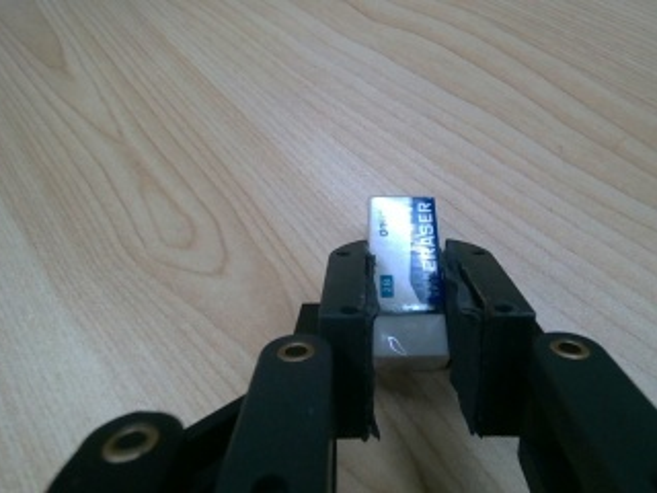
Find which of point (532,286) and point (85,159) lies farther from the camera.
The farther one is point (85,159).

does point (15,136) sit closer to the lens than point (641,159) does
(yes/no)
No

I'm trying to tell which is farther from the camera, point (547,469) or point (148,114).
Point (148,114) is deeper.

